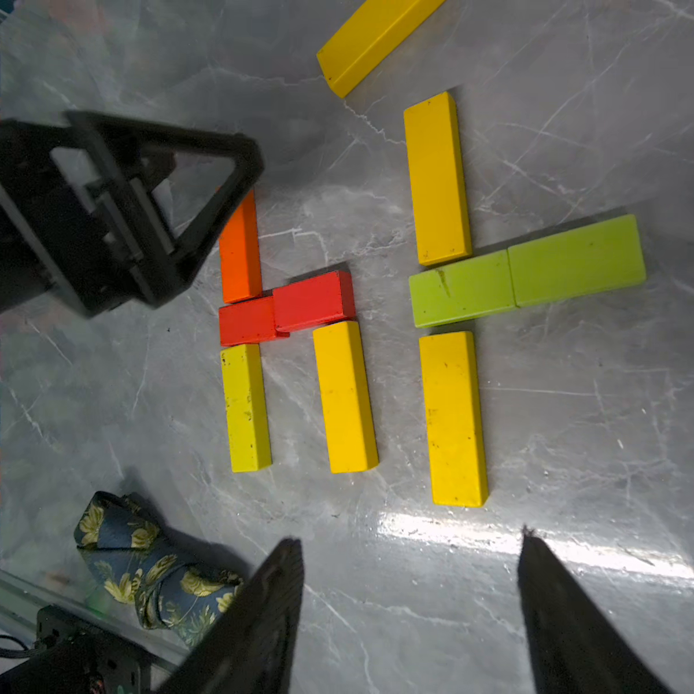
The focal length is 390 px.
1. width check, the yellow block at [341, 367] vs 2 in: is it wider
Nope.
